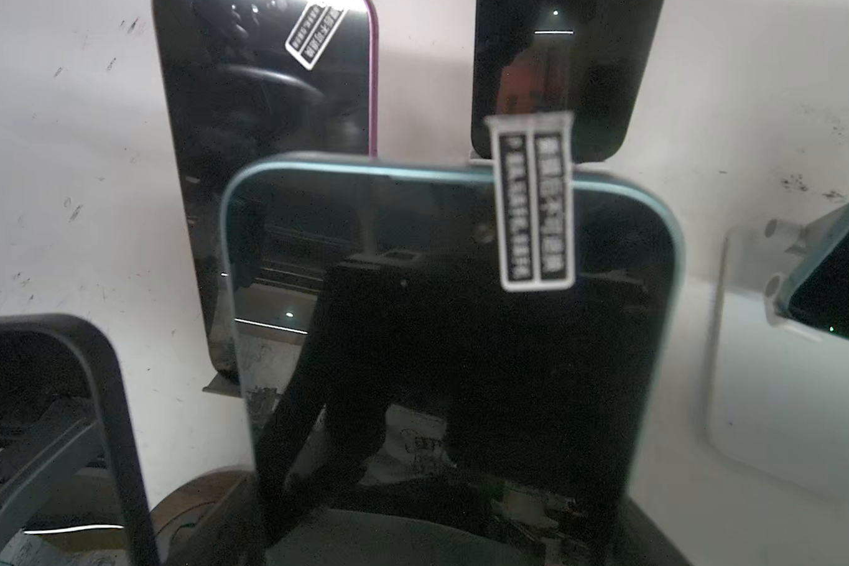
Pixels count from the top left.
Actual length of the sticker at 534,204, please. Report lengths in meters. 0.024 meters
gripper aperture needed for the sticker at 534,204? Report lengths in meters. 0.011 meters
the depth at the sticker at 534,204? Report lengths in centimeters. 6.0 centimeters
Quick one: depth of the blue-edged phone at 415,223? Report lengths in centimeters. 6.5 centimeters
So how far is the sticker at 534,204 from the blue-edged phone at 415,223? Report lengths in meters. 0.018 meters
